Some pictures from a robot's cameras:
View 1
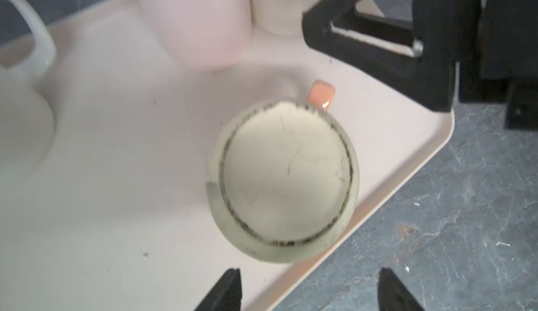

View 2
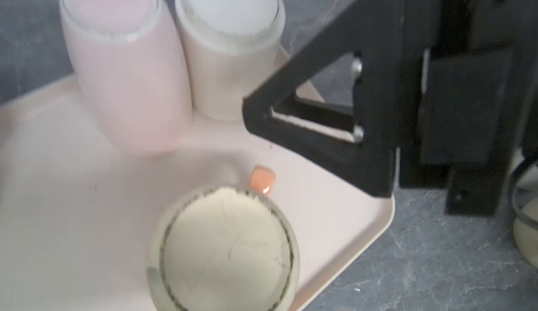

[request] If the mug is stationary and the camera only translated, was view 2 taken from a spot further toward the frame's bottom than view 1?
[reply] no
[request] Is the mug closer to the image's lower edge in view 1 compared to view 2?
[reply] no
